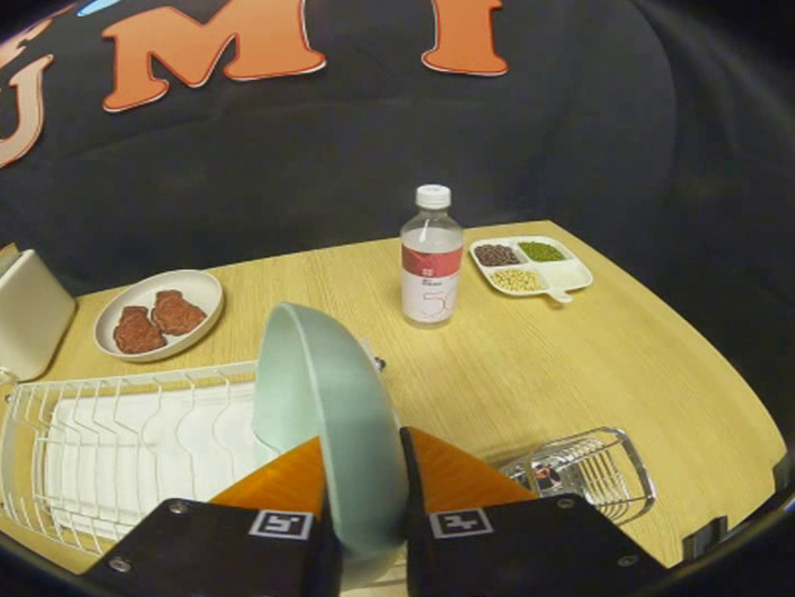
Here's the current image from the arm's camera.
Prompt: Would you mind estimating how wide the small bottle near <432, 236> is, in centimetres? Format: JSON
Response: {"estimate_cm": 5.7}

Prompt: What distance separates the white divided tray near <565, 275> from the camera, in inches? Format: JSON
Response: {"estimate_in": 17.1}

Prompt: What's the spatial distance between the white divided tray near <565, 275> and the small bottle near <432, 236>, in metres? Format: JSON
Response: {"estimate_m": 0.242}

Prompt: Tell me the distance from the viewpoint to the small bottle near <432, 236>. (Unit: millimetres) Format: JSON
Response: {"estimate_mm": 317}

